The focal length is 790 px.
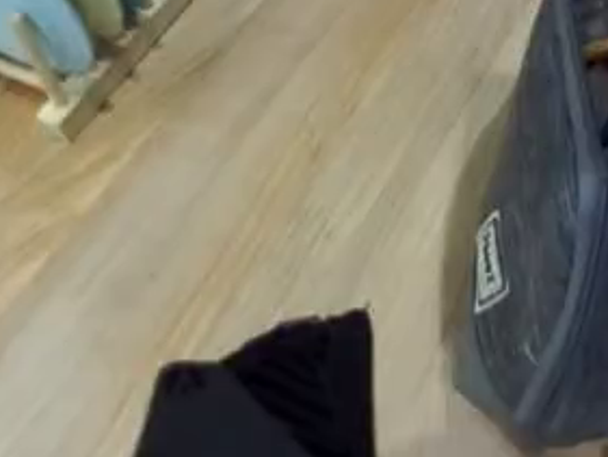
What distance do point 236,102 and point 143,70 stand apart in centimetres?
5.8

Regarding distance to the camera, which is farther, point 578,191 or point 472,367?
point 472,367

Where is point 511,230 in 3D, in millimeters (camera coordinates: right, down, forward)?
(80, 1, 297)

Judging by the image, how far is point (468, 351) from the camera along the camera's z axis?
30.8 cm

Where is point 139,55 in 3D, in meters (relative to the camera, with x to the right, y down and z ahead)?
(-0.088, -0.093, 0.441)

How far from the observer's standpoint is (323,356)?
0.492 ft

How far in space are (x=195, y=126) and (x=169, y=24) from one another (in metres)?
0.077

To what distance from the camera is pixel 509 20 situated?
43.3cm

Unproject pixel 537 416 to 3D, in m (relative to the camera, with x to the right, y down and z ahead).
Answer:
(0.084, 0.068, 0.274)

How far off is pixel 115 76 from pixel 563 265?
268mm

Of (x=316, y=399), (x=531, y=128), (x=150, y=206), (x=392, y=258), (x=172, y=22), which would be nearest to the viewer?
(x=316, y=399)

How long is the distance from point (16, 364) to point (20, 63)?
0.165m

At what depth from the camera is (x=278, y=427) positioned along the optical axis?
12.4 cm

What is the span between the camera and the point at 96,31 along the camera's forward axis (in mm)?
402

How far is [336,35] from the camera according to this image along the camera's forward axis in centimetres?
43.9

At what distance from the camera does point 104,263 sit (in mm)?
372

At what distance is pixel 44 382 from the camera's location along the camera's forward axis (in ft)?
1.120

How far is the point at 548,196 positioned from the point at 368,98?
15.4 centimetres

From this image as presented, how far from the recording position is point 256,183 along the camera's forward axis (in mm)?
389

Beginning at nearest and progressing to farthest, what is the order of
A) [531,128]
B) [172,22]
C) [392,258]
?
[531,128], [392,258], [172,22]

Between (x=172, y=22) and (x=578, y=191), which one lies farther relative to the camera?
(x=172, y=22)

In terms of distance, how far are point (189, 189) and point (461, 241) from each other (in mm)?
134

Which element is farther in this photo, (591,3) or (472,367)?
(591,3)
